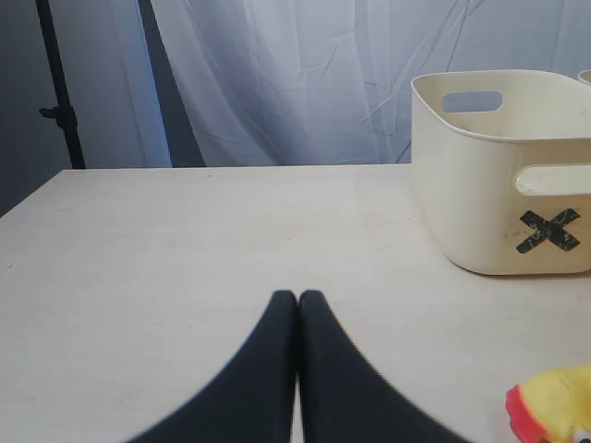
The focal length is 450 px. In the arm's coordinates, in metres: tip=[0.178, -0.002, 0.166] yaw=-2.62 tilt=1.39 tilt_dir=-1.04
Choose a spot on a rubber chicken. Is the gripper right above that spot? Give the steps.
Rubber chicken: at (548, 406)
Where the gripper would land: below the picture
Error right in the picture ≈ 0.149 m
Error up in the picture ≈ 0.089 m
Picture right, in the arm's axes = (cos(yaw), sin(yaw)) = (cos(-2.62), sin(-2.62)) = (-0.867, -0.498)
Picture up, in the arm's axes = (-sin(yaw), cos(yaw)) = (0.498, -0.867)
Move = error right * picture right + error up * picture up = 0.149 * (-0.867, -0.498) + 0.089 * (0.498, -0.867) = (-0.085, -0.151) m
Goal = tip + move = (0.178, -0.002) + (-0.085, -0.151) = (0.093, -0.153) m
Length of the move = sqrt((-0.085)^2 + (-0.151)^2) = 0.173 m
Lined up (within 0.02 m)? 0.173 >= 0.02, so no
